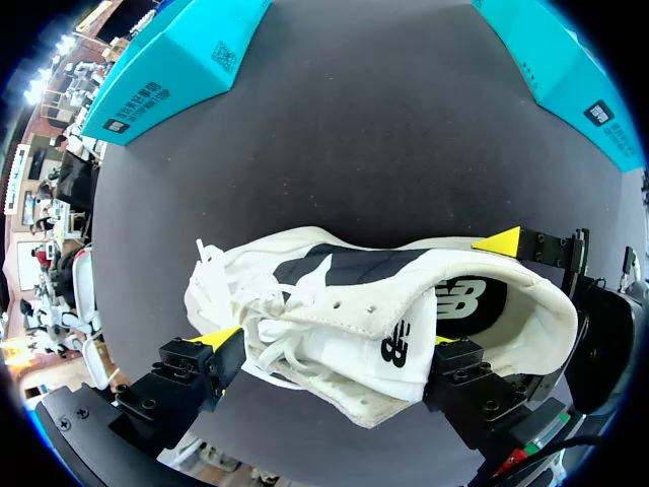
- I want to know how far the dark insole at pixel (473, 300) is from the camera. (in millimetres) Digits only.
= 124
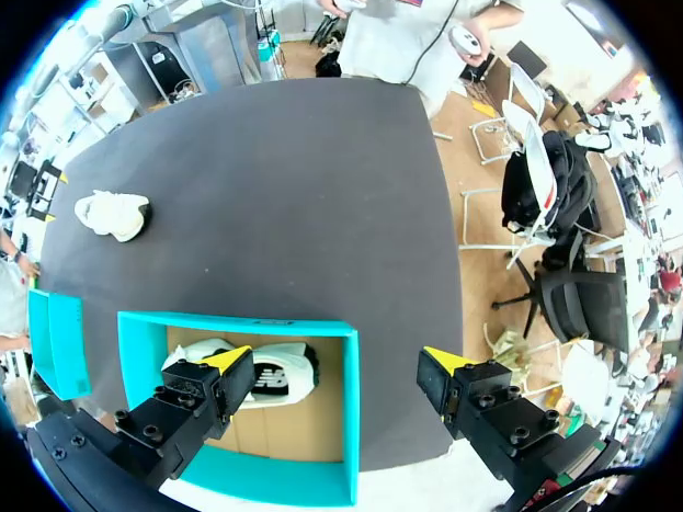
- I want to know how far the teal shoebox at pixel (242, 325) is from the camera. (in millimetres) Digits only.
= 256
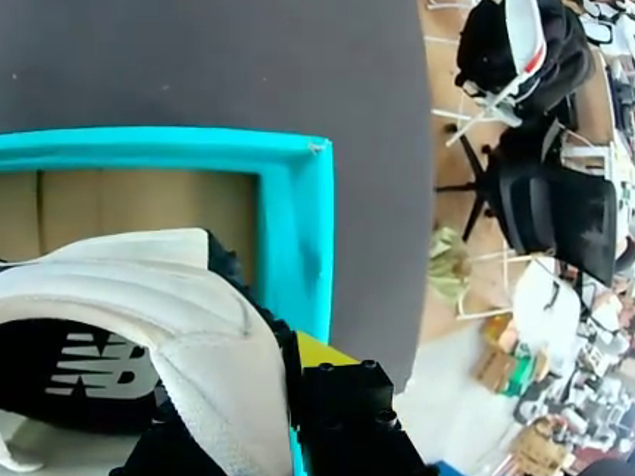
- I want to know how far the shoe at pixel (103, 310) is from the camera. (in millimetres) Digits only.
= 68
